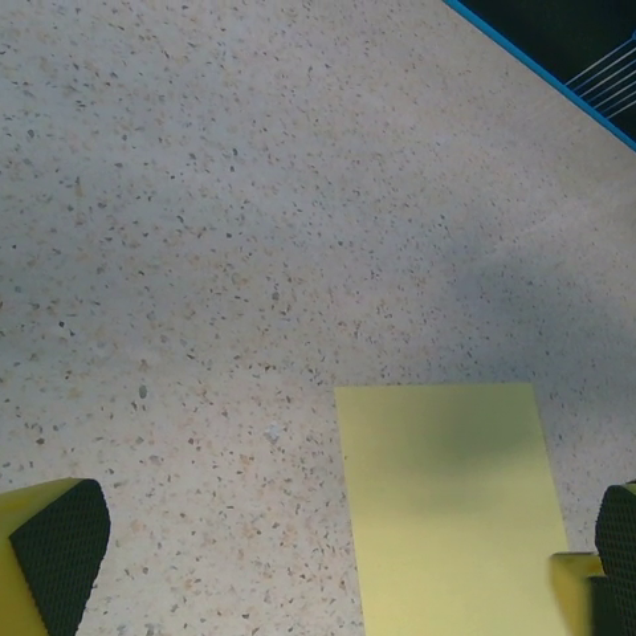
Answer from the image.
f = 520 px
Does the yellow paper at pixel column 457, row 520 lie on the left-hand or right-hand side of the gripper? right
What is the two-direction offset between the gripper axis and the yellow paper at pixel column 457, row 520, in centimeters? 6 to the right / 17 down
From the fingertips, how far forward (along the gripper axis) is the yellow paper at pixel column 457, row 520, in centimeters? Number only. 15
